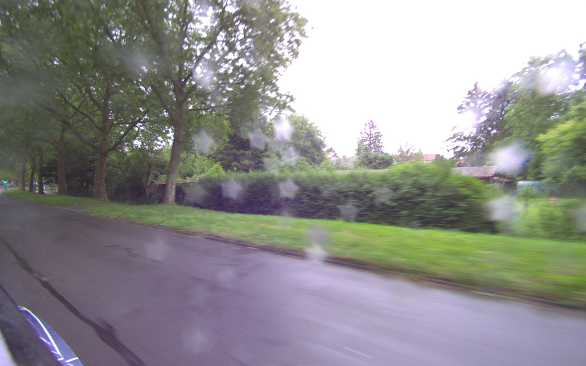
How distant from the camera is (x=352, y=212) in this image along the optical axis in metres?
14.4

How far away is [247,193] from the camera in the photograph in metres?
19.3

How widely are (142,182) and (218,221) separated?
89.1 ft

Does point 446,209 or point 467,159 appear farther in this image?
point 467,159

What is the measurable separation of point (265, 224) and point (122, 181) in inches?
1256

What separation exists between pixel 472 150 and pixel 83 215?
5633cm

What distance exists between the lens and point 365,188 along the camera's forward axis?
14.0 m

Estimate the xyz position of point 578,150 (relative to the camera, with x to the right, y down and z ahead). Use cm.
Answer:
(1429, -153, 1501)

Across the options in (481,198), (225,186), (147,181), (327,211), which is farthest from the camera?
(147,181)

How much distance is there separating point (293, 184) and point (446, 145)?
51144mm

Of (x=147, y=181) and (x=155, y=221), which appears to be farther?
(x=147, y=181)

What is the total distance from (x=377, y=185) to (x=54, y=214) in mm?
16247

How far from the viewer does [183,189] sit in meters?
27.6

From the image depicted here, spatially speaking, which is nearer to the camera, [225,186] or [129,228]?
[129,228]

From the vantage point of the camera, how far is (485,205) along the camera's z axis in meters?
12.7

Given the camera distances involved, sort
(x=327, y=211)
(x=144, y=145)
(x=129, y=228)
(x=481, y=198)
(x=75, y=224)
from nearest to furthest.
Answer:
(x=129, y=228)
(x=75, y=224)
(x=481, y=198)
(x=327, y=211)
(x=144, y=145)

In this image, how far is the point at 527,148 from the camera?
1393 inches

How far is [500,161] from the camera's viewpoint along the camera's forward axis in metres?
35.8

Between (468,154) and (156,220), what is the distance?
186 feet

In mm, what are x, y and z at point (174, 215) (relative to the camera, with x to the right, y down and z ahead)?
(-4342, 1253, 11605)

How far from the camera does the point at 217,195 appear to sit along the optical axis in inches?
851

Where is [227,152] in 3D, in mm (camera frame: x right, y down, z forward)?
(-8875, -4148, 44137)

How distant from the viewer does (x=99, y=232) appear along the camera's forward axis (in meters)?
9.57
